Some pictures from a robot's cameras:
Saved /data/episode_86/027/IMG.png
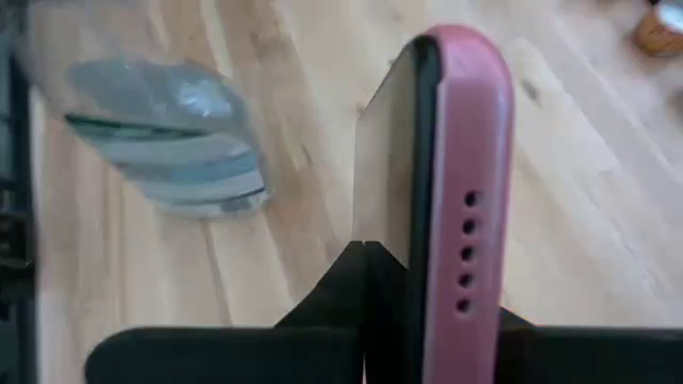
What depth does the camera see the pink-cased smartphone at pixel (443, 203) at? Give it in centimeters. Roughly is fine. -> Roughly 5 cm.
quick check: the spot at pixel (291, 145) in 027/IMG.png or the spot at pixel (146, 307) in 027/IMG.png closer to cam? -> The spot at pixel (146, 307) in 027/IMG.png.
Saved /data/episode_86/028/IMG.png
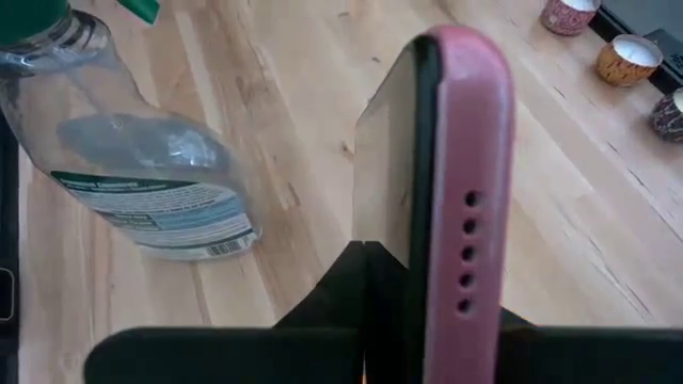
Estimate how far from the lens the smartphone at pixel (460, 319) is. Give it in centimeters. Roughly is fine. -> Roughly 5 cm.
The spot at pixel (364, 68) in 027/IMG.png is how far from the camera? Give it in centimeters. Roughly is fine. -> Roughly 38 cm.
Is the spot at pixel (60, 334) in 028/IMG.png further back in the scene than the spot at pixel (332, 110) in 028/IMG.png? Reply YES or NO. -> NO.
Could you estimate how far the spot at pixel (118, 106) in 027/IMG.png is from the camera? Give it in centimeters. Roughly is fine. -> Roughly 17 cm.
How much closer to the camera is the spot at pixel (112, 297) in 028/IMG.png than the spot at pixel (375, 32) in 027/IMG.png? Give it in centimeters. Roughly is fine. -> 11 cm.
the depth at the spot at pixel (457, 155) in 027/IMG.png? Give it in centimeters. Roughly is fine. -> Roughly 5 cm.
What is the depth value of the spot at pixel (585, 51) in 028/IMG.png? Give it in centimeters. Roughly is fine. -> Roughly 46 cm.
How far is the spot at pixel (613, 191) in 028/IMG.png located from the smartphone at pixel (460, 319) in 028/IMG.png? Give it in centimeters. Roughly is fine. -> Roughly 41 cm.
